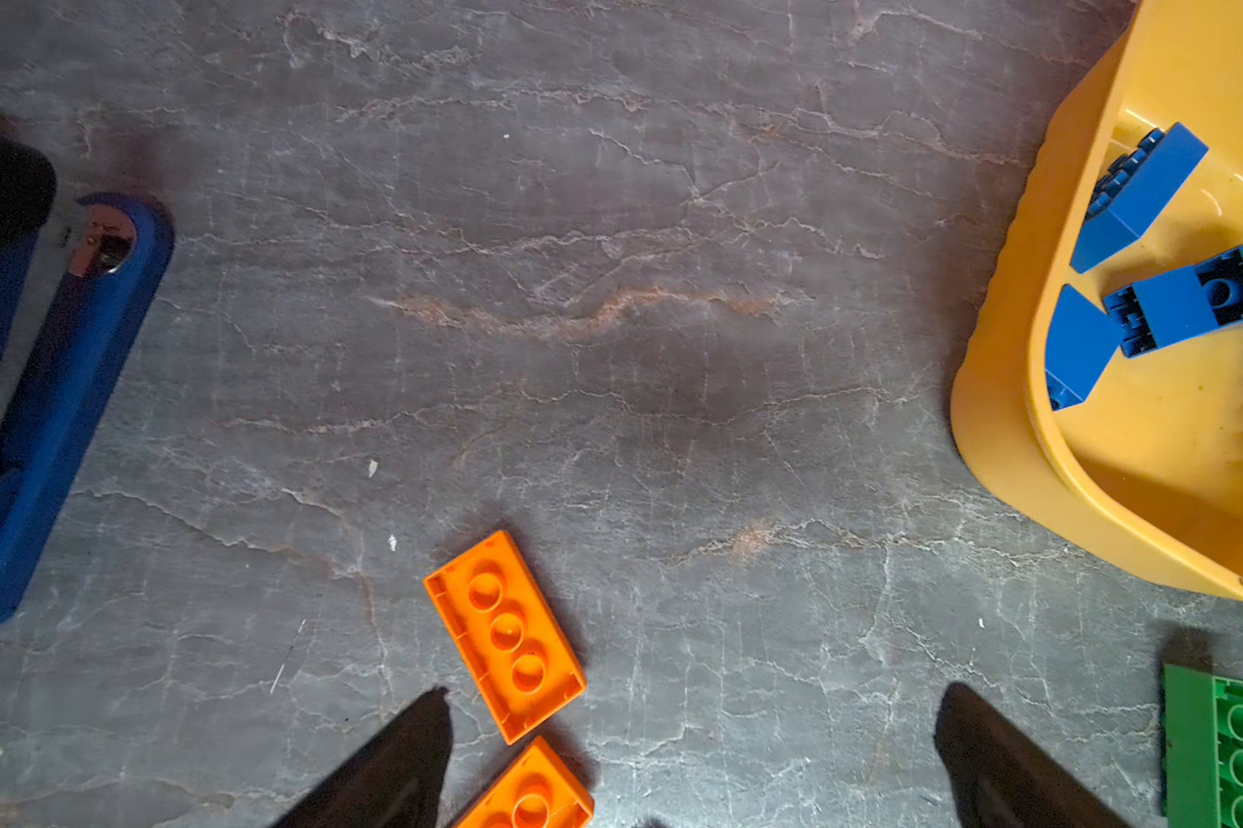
Does the width of the long orange lego located at (518, 654) fall short of 1.5 cm? Reply YES or NO.
NO
In the photo, is the long orange lego located at (518, 654) right or left of the blue brick located at (1135, 189)?
left
Would the yellow tub located at (1218, 471) have to shift to the right or to the left to be centred horizontally in the shot?
left
in the photo, does the yellow tub located at (1218, 471) have to go down or up to get to the long orange lego located at (518, 654)?
down
From what you can see on screen, is the blue brick located at (1135, 189) up or down from the yellow tub located at (1218, 471)?
up
